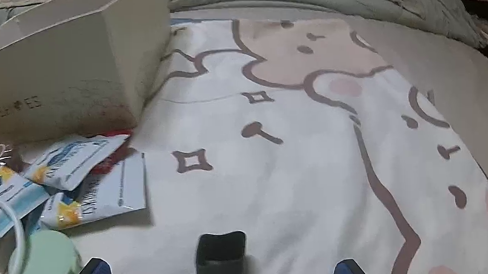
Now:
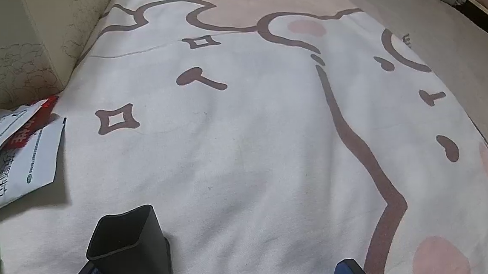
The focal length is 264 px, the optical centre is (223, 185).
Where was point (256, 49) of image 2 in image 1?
[304, 107]
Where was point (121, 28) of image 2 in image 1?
[185, 75]
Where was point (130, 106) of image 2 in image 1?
[203, 151]
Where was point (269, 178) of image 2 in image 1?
[317, 218]
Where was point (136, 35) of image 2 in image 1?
[199, 83]
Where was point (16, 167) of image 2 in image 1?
[104, 190]
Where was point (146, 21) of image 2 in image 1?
[205, 70]
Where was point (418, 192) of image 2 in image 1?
[430, 231]
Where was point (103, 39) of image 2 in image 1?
[170, 84]
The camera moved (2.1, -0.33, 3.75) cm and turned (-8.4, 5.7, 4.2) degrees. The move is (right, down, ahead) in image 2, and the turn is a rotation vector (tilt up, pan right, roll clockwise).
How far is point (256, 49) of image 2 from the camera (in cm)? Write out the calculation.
Same point in image 1: (304, 107)
Lens distortion: too large to triangulate
Estimated depth ≈ 19.1 cm
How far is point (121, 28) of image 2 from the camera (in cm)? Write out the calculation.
Same point in image 1: (185, 75)
Lens distortion: too large to triangulate
Estimated depth ≈ 21.6 cm
